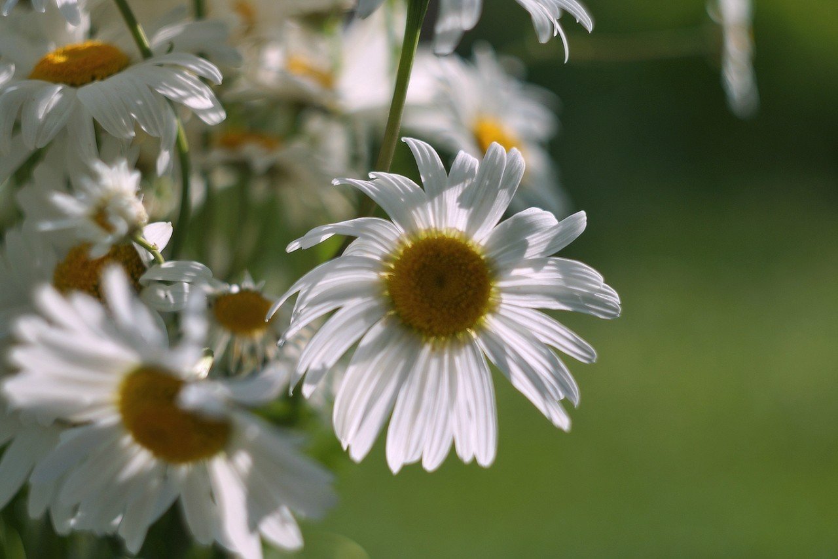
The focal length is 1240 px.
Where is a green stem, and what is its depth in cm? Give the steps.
Position in the image: (183, 193)
Edges: (177, 257), (179, 119)
Span in pixels = √((179 − 177)² + (257 − 119)²) = 138 px
Physical span ≈ 2.4 cm
Distance from the camera = focal length × physical span / span in pixels = 1240 × 2.4 / 138 = 21.6 cm
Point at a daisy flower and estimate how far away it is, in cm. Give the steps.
Position in the image: (445, 308)
Edges: (349, 454), (523, 159)
Span in pixels = √((523 − 349)² + (454 − 159)²) = 342 px
Physical span ≈ 5.9 cm
Distance from the camera = focal length × physical span / span in pixels = 1240 × 5.9 / 342 = 21.4 cm
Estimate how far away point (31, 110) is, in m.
0.210
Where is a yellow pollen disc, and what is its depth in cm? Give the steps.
Position in the image: (167, 419)
Edges: (122, 383), (215, 455)
Span in pixels = √((215 − 122)² + (455 − 383)²) = 118 px
Physical span ≈ 1.8 cm
Distance from the camera = focal length × physical span / span in pixels = 1240 × 1.8 / 118 = 18.9 cm
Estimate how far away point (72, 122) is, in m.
0.212
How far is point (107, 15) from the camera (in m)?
0.251
